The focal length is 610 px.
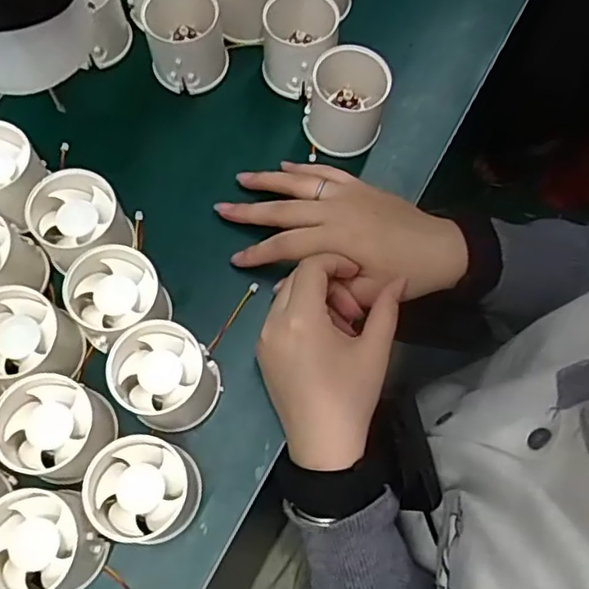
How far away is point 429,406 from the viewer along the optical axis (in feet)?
1.629

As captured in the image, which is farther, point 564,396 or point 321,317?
point 321,317

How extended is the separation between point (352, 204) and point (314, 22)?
0.500 feet

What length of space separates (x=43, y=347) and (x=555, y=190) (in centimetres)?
116.2

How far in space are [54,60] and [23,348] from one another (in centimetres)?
16.6

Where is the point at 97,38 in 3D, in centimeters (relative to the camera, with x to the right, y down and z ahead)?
(-14.0, -18.3, 43.4)

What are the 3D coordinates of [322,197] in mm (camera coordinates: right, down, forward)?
(18, -62, 387)

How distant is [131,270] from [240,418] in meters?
0.110

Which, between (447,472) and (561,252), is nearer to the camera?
(447,472)

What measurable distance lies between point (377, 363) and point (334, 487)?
7.1 cm

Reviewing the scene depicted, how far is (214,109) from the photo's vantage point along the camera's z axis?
1.479 feet

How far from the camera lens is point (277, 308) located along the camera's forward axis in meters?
0.339

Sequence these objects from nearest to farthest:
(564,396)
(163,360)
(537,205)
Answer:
(564,396)
(163,360)
(537,205)

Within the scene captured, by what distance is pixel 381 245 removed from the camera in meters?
0.364

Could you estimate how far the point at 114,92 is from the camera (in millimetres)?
445

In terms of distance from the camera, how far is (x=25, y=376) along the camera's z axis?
0.323 m

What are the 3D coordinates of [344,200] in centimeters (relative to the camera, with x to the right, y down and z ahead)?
(3.1, -5.9, 38.1)

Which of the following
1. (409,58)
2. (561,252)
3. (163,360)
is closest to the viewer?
(163,360)

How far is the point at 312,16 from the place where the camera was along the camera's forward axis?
432mm

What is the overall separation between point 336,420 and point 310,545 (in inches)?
3.01

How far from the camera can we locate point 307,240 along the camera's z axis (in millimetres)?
368

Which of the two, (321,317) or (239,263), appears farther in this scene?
(239,263)

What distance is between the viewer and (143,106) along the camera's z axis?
1.473 ft
